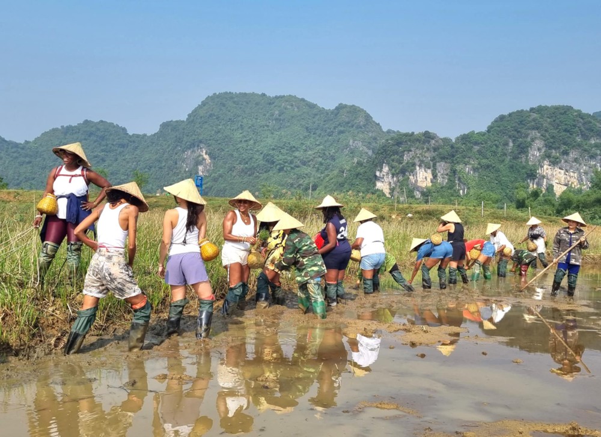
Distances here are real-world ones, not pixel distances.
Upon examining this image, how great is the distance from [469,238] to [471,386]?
1430 centimetres

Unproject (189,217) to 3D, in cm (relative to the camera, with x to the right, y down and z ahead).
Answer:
(-114, -1, 546)

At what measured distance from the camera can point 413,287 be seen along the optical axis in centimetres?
1050

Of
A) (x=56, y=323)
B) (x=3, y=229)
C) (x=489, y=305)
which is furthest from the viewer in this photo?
(x=489, y=305)

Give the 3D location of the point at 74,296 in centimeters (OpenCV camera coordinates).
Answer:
(-257, 88, 608)

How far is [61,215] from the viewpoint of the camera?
584 centimetres

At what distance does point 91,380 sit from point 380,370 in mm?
2499

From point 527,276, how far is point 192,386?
11.3 m

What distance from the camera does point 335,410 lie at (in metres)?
3.86

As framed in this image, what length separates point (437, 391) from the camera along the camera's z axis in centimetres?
434

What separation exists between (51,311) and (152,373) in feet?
5.67

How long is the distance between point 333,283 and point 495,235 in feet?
20.8

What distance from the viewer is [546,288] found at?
445 inches

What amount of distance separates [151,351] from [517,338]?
418cm

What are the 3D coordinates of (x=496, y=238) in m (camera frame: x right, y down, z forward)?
(4.74, 0.49, 12.95)

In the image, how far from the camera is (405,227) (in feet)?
56.6

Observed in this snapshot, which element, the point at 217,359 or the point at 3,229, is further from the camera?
the point at 3,229

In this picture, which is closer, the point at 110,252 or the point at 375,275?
the point at 110,252

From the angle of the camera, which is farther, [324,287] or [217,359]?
[324,287]

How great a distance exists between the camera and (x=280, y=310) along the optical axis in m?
7.75

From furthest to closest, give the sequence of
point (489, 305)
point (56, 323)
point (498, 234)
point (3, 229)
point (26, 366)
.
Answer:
1. point (498, 234)
2. point (489, 305)
3. point (3, 229)
4. point (56, 323)
5. point (26, 366)

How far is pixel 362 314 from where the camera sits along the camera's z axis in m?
7.74

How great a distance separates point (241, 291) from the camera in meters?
7.09
